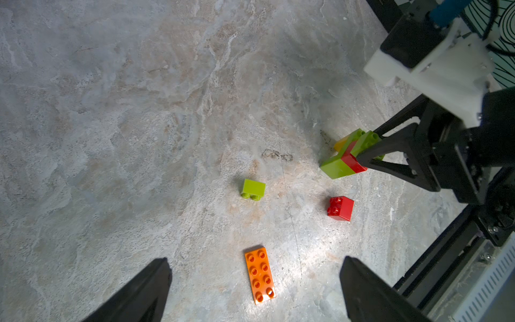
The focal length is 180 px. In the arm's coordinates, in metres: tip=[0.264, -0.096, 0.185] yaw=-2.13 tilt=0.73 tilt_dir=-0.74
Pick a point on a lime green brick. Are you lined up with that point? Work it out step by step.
Lime green brick: at (253, 190)
Where the gripper would land if lowered vertically: (234, 231)
Gap right in the image: about 0.023 m
Gap up in the image: about 0.055 m
Image right, in the arm's axes = (cos(yaw), sin(yaw)) = (cos(-2.13), sin(-2.13)) = (-0.531, -0.848)
Image up, in the arm's axes = (-sin(yaw), cos(yaw)) = (0.848, -0.531)
Move = gap right * image right + gap up * image up = 0.023 * (-0.531, -0.848) + 0.055 * (0.848, -0.531) = (0.034, -0.049) m
New position = tip + move = (0.264, -0.096) + (0.034, -0.049) = (0.298, -0.145) m
Distance to move = sqrt(0.034^2 + (-0.049)^2) = 0.060 m
Lined up (within 0.02 m)? 0.060 >= 0.02, so no
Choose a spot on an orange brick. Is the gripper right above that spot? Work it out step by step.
Orange brick: at (258, 265)
Where the gripper would land if lowered vertically: (234, 231)
Gap right in the image: about 0.035 m
Gap up in the image: about -0.043 m
Image right, in the arm's axes = (cos(yaw), sin(yaw)) = (cos(-2.13), sin(-2.13)) = (-0.531, -0.848)
Image up, in the arm's axes = (-sin(yaw), cos(yaw)) = (0.848, -0.531)
Move = gap right * image right + gap up * image up = 0.035 * (-0.531, -0.848) + (-0.043) * (0.848, -0.531) = (-0.055, -0.007) m
New position = tip + move = (0.264, -0.096) + (-0.055, -0.007) = (0.209, -0.103) m
Distance to move = sqrt((-0.055)^2 + (-0.007)^2) = 0.055 m
Lined up (within 0.02 m)? 0.055 >= 0.02, so no
